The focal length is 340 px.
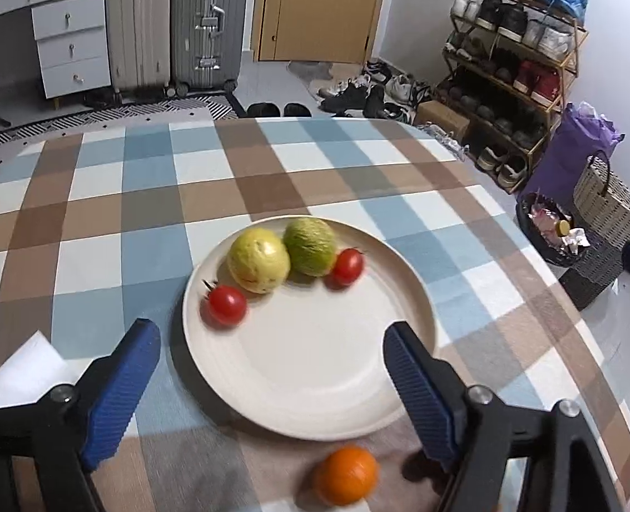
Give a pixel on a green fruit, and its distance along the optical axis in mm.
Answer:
[310,247], 271 mm

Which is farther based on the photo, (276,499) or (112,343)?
(112,343)

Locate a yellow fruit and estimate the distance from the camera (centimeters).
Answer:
(257, 259), 24.8 centimeters

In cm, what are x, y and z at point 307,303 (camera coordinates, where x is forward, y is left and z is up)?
(28.2, 0.6, -3.9)

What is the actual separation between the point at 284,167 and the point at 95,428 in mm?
382

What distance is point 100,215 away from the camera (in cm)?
30.0

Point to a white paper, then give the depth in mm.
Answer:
[19, 372], 146 mm

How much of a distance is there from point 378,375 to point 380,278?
0.094 metres

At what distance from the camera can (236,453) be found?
0.635 ft

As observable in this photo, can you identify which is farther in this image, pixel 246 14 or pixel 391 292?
pixel 246 14

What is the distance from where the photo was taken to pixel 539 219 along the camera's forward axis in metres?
0.778

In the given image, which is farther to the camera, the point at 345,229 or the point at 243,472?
the point at 345,229

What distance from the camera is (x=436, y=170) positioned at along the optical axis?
1.592ft

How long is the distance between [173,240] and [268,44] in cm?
212.7

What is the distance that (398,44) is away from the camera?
6.811 feet

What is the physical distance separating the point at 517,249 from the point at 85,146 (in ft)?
1.965

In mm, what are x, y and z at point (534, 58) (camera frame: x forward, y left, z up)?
(1091, -1010, 825)

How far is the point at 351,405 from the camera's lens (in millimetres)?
229

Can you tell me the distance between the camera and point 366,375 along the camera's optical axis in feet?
0.815

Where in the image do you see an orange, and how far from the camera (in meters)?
(345, 474), 0.165 meters

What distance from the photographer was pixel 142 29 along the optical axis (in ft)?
3.674

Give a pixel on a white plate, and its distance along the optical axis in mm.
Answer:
[313, 383], 238 mm
